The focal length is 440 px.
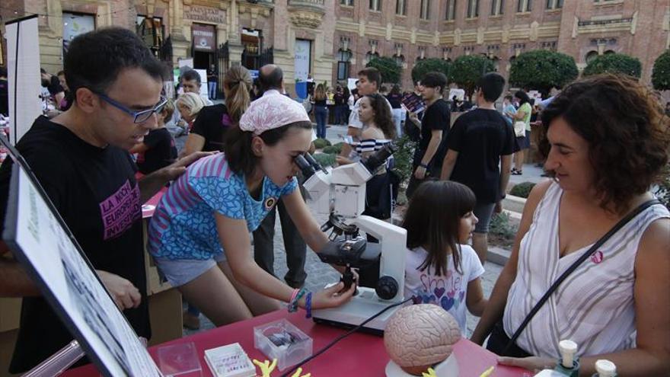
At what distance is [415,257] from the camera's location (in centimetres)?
200

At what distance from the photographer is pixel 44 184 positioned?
1.35m

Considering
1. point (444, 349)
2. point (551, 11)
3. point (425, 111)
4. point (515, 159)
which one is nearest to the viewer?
point (444, 349)

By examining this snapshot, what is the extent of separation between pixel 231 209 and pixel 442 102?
12.1 ft

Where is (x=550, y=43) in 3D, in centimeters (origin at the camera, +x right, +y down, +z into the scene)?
(1329, -895, 2739)

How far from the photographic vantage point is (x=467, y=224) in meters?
2.07

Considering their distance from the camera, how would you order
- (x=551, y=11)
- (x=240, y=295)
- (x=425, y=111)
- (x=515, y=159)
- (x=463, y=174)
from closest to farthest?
(x=240, y=295) < (x=463, y=174) < (x=425, y=111) < (x=515, y=159) < (x=551, y=11)

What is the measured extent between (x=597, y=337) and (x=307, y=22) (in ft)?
80.3

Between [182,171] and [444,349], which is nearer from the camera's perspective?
[444,349]

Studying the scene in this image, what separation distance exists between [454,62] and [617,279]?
26448mm

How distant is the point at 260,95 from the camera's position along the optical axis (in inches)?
173

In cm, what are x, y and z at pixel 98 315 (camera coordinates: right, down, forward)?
(-33, 18, 62)

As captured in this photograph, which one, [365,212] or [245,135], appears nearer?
[245,135]

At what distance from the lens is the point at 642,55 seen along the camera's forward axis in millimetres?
23969

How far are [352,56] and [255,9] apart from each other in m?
8.05

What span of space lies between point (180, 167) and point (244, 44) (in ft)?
72.6

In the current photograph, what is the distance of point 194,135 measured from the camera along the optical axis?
368cm

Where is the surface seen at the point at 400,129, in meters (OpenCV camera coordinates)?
(1.39, -1.24, 9.41)

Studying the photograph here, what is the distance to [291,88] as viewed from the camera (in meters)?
24.1

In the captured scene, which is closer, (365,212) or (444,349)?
(444,349)

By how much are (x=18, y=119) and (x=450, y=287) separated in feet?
11.2

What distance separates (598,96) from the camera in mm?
1365

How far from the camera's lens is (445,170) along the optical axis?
13.2ft
